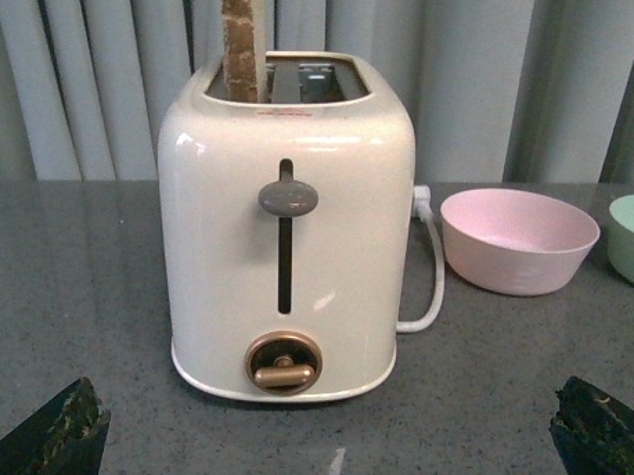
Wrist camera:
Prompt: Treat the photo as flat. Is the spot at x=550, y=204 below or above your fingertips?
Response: above

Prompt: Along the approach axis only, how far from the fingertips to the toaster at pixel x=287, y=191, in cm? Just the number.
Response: 12.6

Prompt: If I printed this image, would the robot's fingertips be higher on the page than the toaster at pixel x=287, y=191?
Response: no

